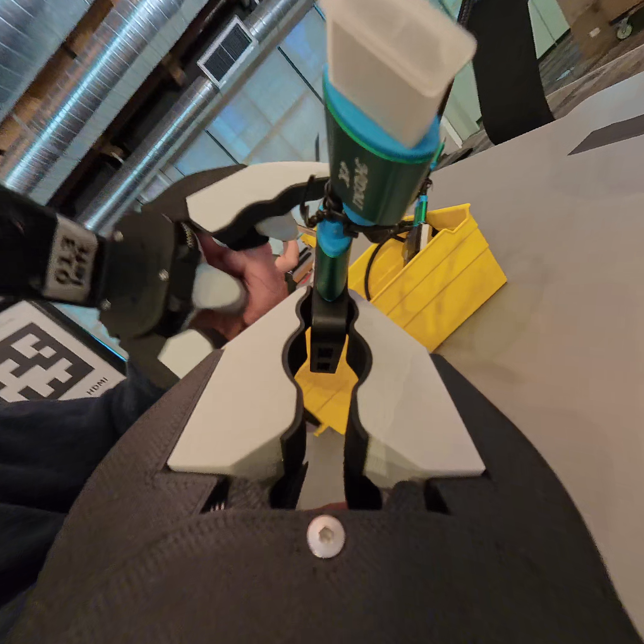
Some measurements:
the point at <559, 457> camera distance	19.1cm
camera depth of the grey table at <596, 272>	27.0cm
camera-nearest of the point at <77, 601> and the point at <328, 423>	the point at <77, 601>
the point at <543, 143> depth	57.0cm
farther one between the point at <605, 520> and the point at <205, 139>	the point at <205, 139>
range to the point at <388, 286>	32.5cm
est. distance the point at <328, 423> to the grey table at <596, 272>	30.0cm
